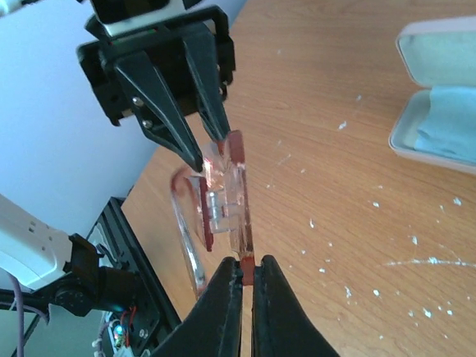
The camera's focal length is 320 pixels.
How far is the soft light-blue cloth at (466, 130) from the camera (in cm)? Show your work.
Physical span ≈ 6.2 cm
Endpoints: (460, 160), (475, 88)
Apparent span = √((475 - 460)² + (160 - 88)²) = 74 px
Distance = focal length × physical span / apparent span = 320 × 6.2 / 74 = 26.8 cm
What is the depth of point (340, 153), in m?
0.364
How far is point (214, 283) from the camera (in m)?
0.071
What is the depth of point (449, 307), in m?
0.236
